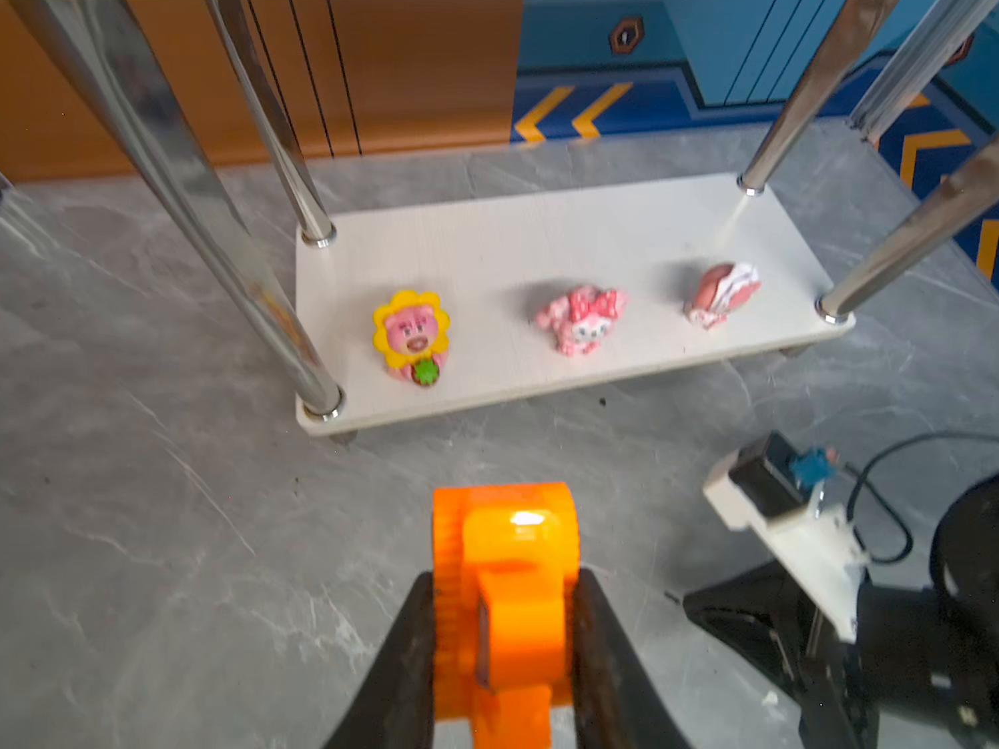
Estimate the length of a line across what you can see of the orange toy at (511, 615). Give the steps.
True size ≈ 2.5 cm
Edges: (435, 615), (570, 615)
Apparent size = 570 - 435 = 135 px
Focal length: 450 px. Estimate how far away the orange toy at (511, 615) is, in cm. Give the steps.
Distance = focal length · true size / apparent size = 450 · 2.5 / 135 = 8.3 cm
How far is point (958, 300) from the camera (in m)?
0.534
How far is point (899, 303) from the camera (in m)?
0.525
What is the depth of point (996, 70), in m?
0.578
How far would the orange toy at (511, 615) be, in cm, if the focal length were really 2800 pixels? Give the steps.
Distance = focal length · true size / apparent size = 2800 · 2.5 / 135 = 51.9 cm
